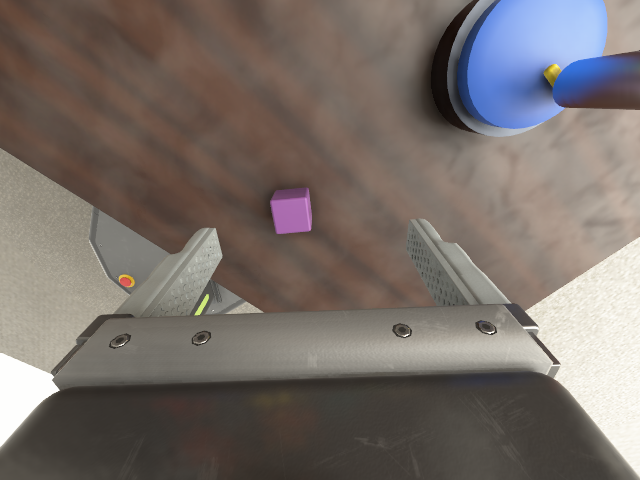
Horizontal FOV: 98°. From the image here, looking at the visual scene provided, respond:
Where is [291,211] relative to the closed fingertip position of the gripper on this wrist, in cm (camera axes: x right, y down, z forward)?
(-1.7, -2.0, 4.4)

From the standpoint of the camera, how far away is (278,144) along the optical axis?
21.3cm

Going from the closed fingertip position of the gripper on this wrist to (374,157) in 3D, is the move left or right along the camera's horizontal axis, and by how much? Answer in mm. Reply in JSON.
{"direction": "right", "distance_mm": 47}

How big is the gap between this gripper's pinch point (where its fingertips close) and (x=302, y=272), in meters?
0.107

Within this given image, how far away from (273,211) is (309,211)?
0.027 meters

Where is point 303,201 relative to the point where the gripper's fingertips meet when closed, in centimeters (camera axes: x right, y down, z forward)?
(-0.8, -2.7, 4.0)

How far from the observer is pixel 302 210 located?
20.7 cm

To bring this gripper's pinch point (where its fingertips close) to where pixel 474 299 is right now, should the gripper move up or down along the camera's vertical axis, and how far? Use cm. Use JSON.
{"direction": "down", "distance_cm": 2.2}

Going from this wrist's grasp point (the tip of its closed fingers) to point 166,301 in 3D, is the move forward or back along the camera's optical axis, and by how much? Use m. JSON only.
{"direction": "back", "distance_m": 0.056}

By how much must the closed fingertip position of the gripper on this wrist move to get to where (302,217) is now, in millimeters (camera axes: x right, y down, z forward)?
(-9, -16, 46)

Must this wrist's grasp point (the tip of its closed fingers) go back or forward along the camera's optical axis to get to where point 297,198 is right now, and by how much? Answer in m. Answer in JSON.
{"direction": "forward", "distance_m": 0.040}

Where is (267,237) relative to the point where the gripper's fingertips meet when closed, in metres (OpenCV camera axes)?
(-0.043, -0.001, 0.085)

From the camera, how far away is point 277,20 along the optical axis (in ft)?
0.586

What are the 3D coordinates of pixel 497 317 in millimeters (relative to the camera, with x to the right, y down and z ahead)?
(46, 20, 72)

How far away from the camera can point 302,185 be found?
8.94 inches

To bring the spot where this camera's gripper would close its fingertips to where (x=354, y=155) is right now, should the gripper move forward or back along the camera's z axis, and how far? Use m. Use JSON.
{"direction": "forward", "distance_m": 0.052}

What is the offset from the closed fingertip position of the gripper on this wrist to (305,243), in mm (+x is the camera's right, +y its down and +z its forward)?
(-9, 4, 87)

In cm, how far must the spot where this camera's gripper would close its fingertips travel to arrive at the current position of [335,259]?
9.8

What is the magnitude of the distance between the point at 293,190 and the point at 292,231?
0.110 feet
